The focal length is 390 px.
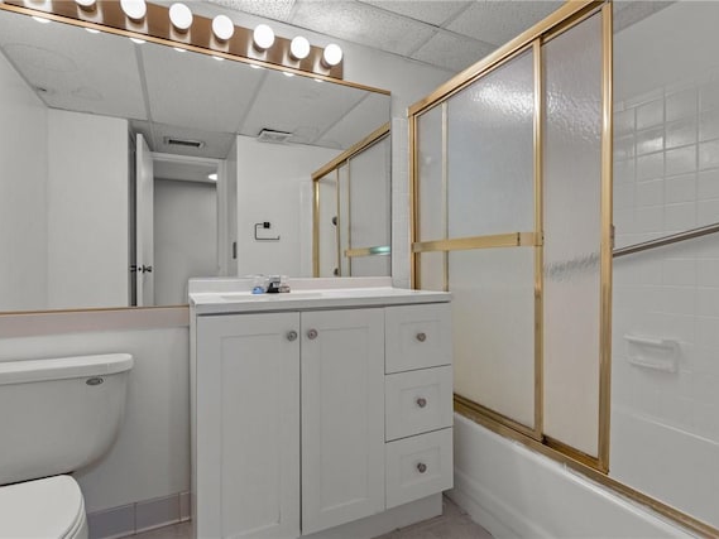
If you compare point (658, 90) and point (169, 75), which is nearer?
point (169, 75)

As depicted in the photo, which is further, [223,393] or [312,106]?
[312,106]

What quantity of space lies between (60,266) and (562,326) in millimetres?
1704

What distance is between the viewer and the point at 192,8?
1.49 meters

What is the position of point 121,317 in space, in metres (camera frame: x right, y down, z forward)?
(-0.84, 0.17, 1.35)

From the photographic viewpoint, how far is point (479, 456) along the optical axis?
60.2 inches

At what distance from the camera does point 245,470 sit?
3.64 ft

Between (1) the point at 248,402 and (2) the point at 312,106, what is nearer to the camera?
(1) the point at 248,402

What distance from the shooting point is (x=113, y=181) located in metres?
1.35

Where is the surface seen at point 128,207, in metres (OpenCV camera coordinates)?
(-0.84, -0.22, 1.38)

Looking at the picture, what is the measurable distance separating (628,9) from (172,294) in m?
2.24

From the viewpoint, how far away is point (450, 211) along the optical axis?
1771 mm

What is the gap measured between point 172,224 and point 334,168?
2.41 feet

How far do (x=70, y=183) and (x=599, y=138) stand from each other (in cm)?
172

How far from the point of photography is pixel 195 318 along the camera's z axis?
1.11 meters

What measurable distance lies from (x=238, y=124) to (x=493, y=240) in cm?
113

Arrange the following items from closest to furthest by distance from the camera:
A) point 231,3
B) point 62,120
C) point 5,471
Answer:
point 5,471
point 62,120
point 231,3

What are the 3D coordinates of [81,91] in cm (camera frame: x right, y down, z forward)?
(-96, -62, 131)

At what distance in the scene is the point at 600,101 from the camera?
3.86 feet

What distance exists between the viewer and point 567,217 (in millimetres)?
1285

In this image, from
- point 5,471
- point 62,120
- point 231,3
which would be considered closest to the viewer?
point 5,471

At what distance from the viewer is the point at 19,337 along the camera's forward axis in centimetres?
121

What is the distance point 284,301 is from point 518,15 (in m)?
1.59
